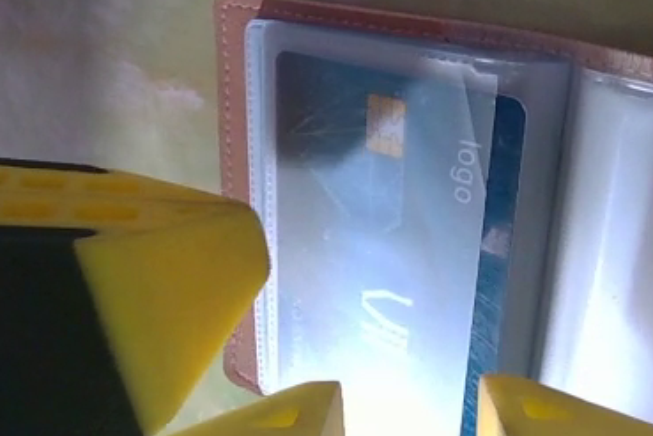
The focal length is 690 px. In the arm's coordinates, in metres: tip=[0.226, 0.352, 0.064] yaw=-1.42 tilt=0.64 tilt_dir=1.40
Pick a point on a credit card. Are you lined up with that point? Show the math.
Credit card: at (393, 229)
Going straight down, the gripper lands at: (521, 311)
Gap right in the picture ≈ -0.027 m
Gap up in the picture ≈ 0.010 m
Picture right, in the arm's axes = (cos(yaw), sin(yaw)) = (cos(-1.42), sin(-1.42)) = (0.150, -0.989)
Picture up, in the arm's axes = (-sin(yaw), cos(yaw)) = (0.989, 0.150)
Move = gap right * picture right + gap up * picture up = -0.027 * (0.150, -0.989) + 0.010 * (0.989, 0.150) = (0.006, 0.028) m
New position = tip + move = (0.226, 0.352) + (0.006, 0.028) = (0.232, 0.380) m
Length of the move = sqrt(0.006^2 + 0.028^2) = 0.029 m
Lined up (within 0.02 m)? 0.029 >= 0.02, so no
